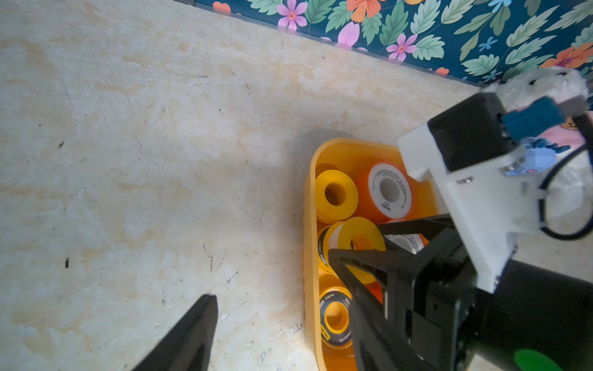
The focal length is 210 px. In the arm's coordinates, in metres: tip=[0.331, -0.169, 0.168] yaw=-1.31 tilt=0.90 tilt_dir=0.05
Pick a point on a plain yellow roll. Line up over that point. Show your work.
Plain yellow roll: at (362, 231)
Where the gripper would land: (253, 290)
Offset right in the image ~ 0.092 m
Offset up in the image ~ 0.049 m
Image right, in the arm's axes = (cos(yaw), sin(yaw)) = (cos(-1.31), sin(-1.31)) = (0.258, -0.966)
Image up, in the arm's axes = (-sin(yaw), cos(yaw)) = (0.966, 0.258)
Move = offset right * image right + offset up * image up = 0.092 * (0.258, -0.966) + 0.049 * (0.966, 0.258) = (0.071, -0.076) m
New position = tip + move = (0.331, -0.169) + (0.071, -0.076) = (0.402, -0.245) m
Length of the move = sqrt(0.071**2 + (-0.076)**2) = 0.104 m
Already lined up (within 0.02 m)? 0.104 >= 0.02, so no
